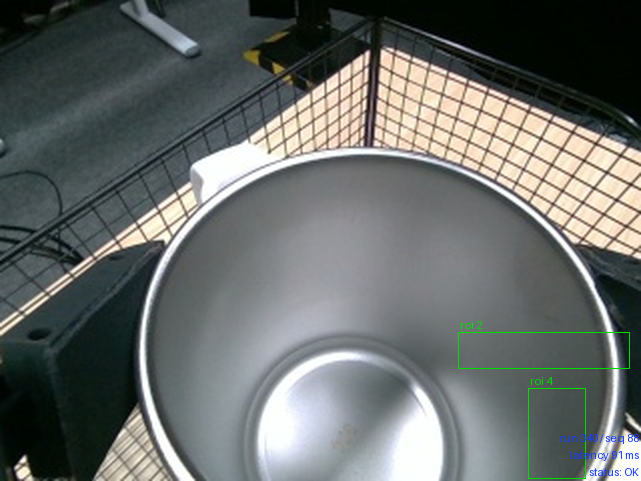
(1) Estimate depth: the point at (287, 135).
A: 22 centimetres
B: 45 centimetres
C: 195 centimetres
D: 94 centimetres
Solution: B
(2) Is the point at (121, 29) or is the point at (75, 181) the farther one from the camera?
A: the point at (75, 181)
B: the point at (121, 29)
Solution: B
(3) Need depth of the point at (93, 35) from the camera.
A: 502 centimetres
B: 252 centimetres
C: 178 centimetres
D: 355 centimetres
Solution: C
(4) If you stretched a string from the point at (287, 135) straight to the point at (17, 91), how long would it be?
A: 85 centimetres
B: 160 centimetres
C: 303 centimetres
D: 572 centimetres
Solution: B
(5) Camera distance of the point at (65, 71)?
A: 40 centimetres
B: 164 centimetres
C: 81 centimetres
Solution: B
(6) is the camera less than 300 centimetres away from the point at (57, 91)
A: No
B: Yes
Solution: B
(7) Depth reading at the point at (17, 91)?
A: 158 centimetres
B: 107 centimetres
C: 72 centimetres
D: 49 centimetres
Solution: A
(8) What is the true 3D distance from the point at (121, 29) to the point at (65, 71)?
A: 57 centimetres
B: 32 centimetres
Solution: B
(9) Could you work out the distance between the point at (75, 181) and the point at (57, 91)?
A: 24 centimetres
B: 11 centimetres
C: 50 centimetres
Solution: C
